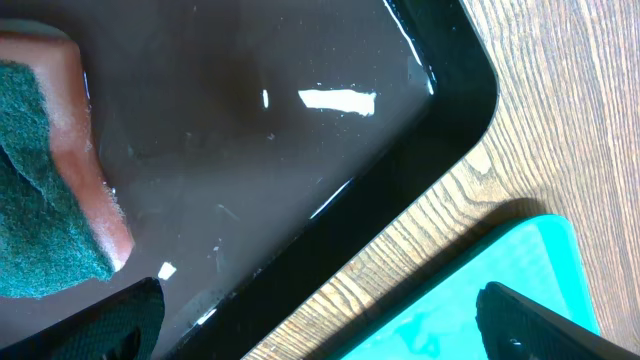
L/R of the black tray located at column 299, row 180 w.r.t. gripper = left
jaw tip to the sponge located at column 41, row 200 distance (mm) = 106
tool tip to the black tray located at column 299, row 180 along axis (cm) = 8
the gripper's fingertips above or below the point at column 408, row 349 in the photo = above
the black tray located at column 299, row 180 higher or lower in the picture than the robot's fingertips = higher
